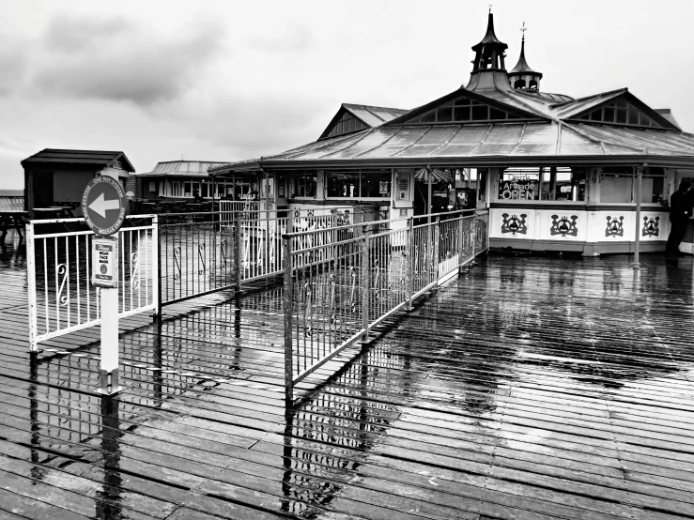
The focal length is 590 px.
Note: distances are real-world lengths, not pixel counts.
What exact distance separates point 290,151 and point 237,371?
59.5 feet

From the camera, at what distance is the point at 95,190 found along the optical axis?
4781mm

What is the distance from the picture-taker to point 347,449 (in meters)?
3.89

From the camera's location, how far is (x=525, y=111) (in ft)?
66.7

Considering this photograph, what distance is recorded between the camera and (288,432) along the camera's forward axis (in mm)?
4141

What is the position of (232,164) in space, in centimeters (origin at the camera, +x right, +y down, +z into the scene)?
(-475, -395, 2462)

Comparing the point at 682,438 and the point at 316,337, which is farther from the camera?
the point at 316,337

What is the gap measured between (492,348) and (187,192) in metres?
48.6

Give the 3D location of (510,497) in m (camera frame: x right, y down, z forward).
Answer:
(0.91, 1.32, 3.30)

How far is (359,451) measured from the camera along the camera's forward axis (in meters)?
3.87

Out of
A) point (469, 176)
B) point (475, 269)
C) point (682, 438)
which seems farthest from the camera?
point (469, 176)

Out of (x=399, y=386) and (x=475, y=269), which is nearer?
(x=399, y=386)

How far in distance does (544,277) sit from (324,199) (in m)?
9.53

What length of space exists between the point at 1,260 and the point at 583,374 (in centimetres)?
1359

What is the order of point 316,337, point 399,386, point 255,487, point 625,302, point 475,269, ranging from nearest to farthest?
point 255,487
point 399,386
point 316,337
point 625,302
point 475,269

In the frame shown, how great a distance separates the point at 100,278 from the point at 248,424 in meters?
1.80

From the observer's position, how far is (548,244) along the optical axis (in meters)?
17.0

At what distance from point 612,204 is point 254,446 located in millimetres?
15448

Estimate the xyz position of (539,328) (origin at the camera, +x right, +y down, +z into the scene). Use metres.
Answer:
(2.46, 0.87, 7.59)

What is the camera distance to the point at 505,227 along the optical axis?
17.5 m

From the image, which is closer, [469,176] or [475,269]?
[475,269]

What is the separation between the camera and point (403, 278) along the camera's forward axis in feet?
28.3

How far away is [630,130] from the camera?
21.4 meters
